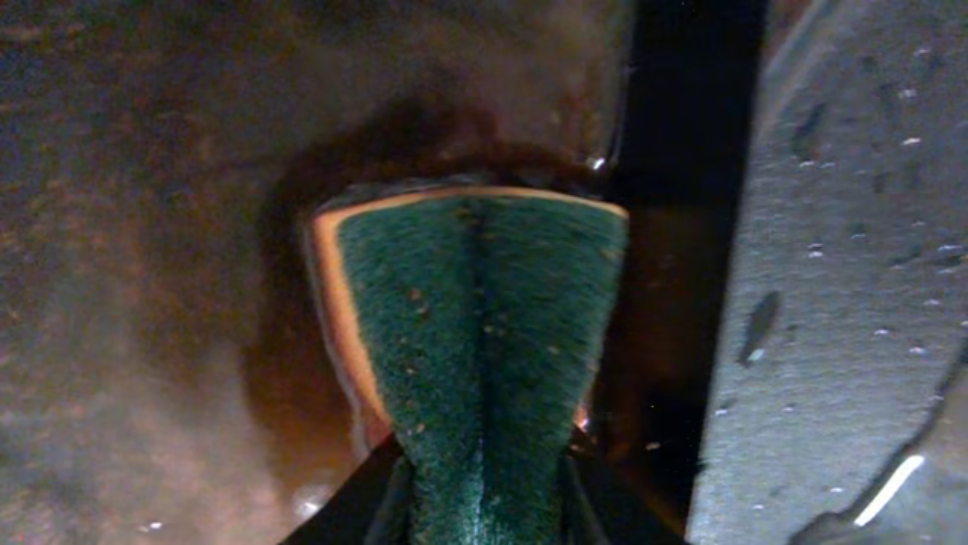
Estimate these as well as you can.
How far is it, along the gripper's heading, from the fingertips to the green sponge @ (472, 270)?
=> 0.006 m
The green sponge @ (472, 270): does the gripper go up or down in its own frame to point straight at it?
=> up
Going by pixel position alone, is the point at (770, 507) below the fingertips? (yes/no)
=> yes
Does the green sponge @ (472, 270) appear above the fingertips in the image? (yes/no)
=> yes
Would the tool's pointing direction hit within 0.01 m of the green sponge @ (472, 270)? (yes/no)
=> no
